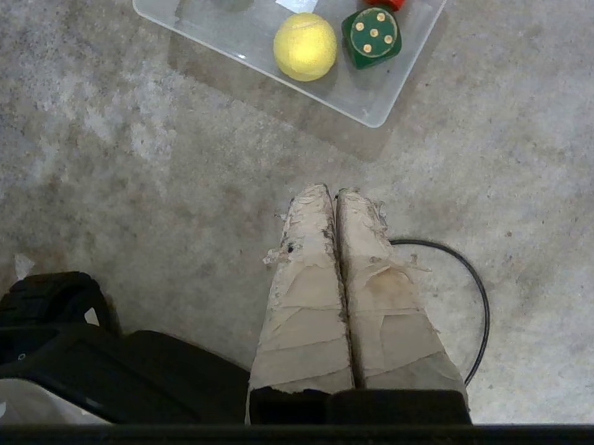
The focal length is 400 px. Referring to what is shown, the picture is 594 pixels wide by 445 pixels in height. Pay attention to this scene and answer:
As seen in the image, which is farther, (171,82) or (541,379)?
(541,379)

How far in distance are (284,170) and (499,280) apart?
0.983 ft

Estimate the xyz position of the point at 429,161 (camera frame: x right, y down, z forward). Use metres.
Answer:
(0.153, -0.072, 0.464)

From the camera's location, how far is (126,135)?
1.565 feet

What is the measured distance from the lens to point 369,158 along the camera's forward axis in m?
0.467

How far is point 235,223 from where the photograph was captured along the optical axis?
49.5cm

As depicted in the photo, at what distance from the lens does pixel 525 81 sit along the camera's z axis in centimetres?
43.9

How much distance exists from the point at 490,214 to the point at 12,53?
59.5cm

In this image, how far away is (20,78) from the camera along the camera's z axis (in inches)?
18.43

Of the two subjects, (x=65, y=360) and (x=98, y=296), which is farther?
(x=98, y=296)

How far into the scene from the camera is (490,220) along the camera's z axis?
0.476m

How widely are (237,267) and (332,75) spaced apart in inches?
10.15

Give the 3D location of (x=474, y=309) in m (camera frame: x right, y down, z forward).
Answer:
(0.224, 0.111, 0.502)

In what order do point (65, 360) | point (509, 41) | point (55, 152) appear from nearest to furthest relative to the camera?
point (65, 360) < point (509, 41) < point (55, 152)

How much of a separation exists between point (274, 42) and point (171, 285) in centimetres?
32.3

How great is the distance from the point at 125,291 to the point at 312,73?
1.196 feet

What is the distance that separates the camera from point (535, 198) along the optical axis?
0.467 meters

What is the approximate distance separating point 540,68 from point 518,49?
0.033 metres

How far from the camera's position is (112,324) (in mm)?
532

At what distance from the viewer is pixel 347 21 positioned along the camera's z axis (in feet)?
1.293

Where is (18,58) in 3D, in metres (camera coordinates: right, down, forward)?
(-0.326, -0.192, 0.463)

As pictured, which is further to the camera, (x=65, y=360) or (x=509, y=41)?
(x=509, y=41)

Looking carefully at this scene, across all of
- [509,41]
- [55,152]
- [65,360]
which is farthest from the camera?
[55,152]
